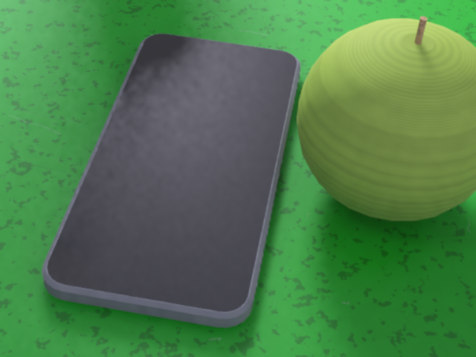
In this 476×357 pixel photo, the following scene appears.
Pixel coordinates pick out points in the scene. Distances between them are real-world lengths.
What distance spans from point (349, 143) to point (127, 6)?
18.4 centimetres

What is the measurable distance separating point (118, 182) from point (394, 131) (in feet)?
0.364

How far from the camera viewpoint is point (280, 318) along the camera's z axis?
12.01 inches

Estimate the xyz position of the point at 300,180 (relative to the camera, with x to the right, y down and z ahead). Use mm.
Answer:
(26, 1, 355)

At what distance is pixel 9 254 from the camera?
32.0 centimetres

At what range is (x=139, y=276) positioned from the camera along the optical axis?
305 millimetres

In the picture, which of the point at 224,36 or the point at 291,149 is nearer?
the point at 291,149

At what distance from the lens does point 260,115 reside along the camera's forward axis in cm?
37.1

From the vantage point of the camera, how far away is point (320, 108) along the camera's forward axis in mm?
308

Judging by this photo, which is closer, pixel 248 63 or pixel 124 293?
pixel 124 293

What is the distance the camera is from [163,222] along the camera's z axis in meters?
0.324

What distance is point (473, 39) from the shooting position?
434mm

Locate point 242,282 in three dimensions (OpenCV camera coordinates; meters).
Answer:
(0.001, 0.037, 0.305)

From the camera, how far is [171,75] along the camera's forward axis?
1.271ft

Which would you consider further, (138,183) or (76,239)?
(138,183)

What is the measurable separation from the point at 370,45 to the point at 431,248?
8.3 centimetres

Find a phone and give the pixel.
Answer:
[180,184]

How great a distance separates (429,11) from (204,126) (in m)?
0.157
